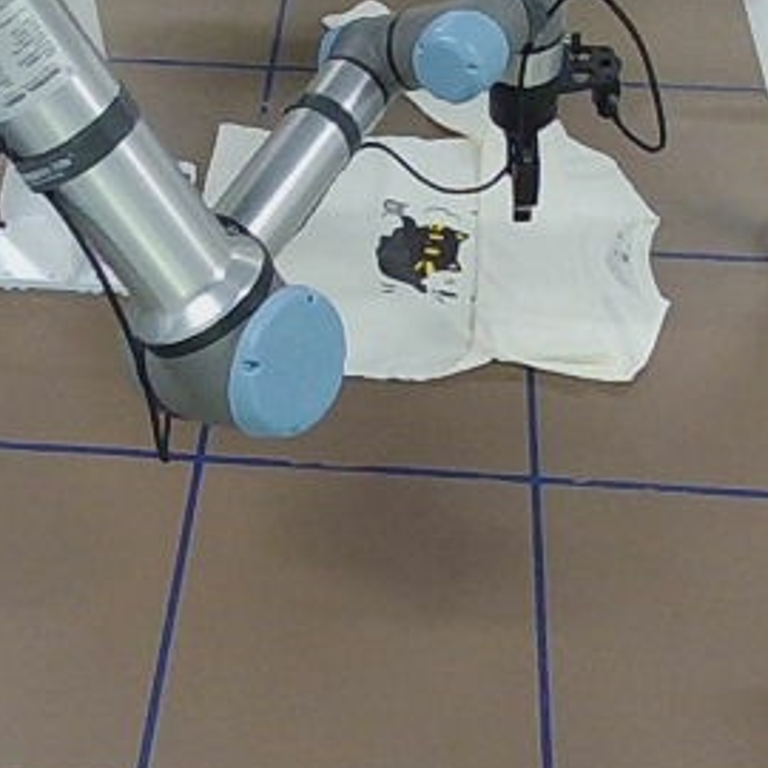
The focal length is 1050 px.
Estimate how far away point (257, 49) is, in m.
1.741
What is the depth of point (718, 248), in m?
1.469
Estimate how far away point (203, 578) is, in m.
1.157
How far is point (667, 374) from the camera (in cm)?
133.8
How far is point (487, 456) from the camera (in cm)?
126.0
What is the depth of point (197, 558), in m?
1.174
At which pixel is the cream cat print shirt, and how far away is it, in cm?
(425, 260), 145.2 cm
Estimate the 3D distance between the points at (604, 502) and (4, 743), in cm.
70.9
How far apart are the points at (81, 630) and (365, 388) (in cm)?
45.8
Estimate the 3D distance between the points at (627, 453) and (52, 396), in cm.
70.9
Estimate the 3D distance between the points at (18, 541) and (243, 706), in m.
0.330
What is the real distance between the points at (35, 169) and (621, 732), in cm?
75.8
